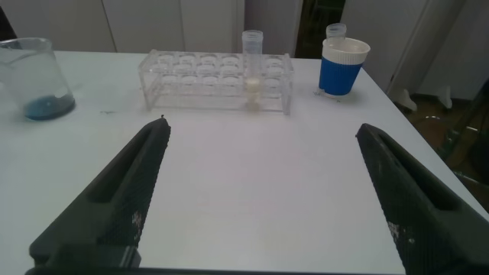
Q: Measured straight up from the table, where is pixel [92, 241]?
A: around 17.1 centimeters
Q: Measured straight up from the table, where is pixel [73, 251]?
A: around 17.0 centimeters
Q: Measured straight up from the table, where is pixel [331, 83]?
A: around 2.9 centimeters
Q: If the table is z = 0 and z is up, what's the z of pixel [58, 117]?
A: around 0.0 centimeters
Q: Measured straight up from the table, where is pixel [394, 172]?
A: around 16.5 centimeters
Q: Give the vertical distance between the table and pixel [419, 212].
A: around 16.7 centimeters
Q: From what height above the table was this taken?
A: around 23.4 centimeters
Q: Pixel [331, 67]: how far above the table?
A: around 5.7 centimeters
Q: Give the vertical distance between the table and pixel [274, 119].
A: around 0.0 centimeters
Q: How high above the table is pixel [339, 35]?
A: around 10.2 centimeters
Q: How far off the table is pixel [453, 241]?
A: around 17.2 centimeters
